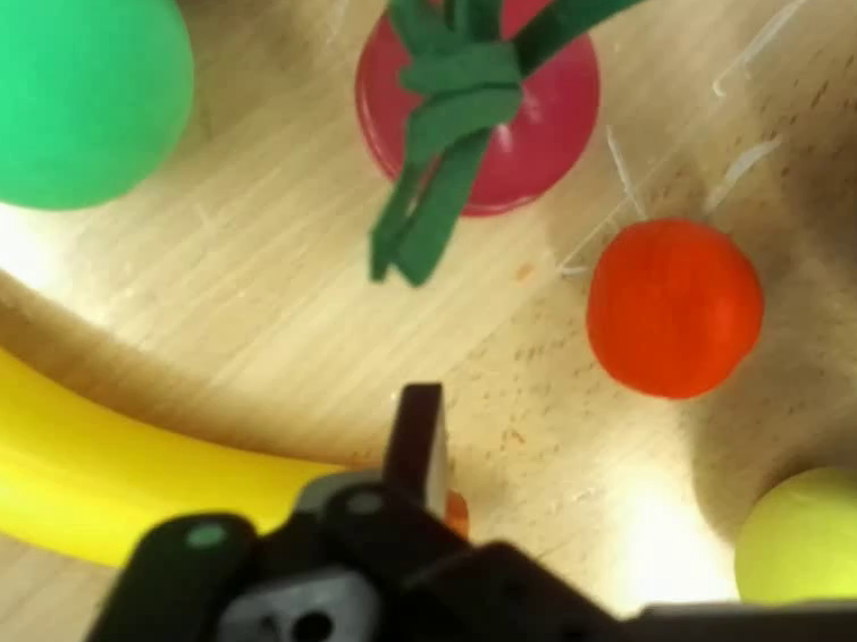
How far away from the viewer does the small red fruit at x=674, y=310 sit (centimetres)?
The camera is 17.5 cm from the small red fruit at x=674, y=310.
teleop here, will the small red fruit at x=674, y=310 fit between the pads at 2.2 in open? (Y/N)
Y
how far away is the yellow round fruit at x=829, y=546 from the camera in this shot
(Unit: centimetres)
It's 21.9 cm away.
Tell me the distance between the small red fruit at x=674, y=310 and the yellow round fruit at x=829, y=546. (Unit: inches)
~3.4 in
